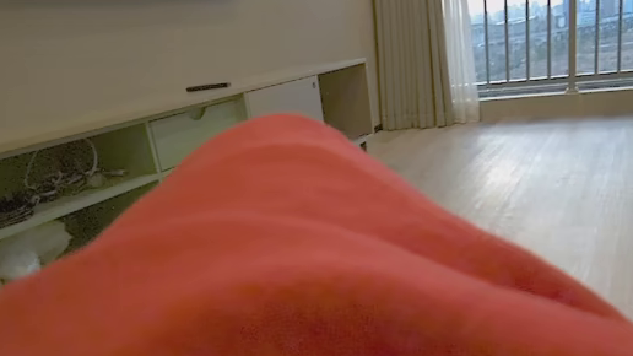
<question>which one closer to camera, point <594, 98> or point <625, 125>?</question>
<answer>Point <625, 125>.</answer>
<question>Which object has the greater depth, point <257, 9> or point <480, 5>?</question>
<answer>Point <480, 5>.</answer>
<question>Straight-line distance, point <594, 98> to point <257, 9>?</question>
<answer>1.92 m.</answer>
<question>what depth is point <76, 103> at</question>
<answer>1.80 m.</answer>
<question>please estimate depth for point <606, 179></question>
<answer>2.11 m.</answer>
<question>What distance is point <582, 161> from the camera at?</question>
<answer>2.39 m.</answer>
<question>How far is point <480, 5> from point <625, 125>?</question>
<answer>1.16 m.</answer>
